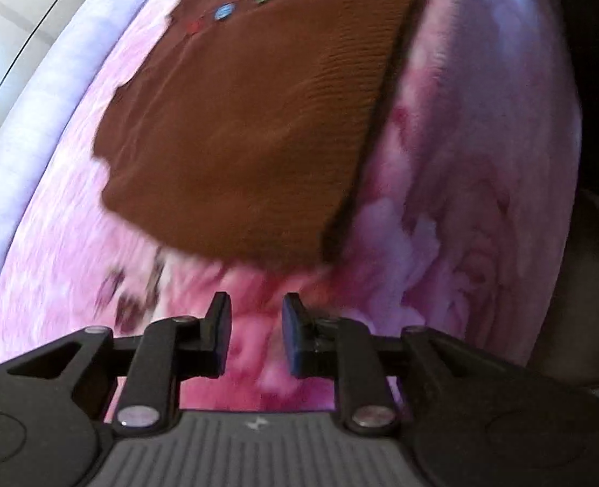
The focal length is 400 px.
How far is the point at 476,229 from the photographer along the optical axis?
21.8 cm

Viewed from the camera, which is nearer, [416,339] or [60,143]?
[416,339]

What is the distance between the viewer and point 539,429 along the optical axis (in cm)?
5.6

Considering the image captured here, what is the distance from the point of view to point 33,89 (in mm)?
694

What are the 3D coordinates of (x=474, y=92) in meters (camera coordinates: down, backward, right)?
(-0.084, -0.207, 0.105)

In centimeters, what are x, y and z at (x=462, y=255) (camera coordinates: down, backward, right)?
(0.8, -21.0, 9.1)

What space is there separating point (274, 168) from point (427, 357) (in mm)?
139

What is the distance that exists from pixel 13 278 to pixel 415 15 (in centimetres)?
66.9

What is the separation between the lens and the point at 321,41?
0.738 feet

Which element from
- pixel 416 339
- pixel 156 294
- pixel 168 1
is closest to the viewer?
pixel 416 339

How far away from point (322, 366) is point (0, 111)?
194.7 cm

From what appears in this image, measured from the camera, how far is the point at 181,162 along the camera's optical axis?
275 mm

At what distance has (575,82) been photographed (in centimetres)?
33.6

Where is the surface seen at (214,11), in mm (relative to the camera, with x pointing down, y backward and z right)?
(-264, -395, -93)

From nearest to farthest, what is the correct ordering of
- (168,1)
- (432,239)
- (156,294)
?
(432,239) → (156,294) → (168,1)

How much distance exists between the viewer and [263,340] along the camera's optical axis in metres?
0.169

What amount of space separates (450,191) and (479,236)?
0.142 feet

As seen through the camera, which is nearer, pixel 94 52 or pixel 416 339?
pixel 416 339

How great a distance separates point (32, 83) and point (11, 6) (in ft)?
3.699

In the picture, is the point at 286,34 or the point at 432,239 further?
the point at 286,34

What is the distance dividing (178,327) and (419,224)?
12.5 centimetres

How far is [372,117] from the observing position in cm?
18.1

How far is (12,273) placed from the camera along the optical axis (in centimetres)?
56.2
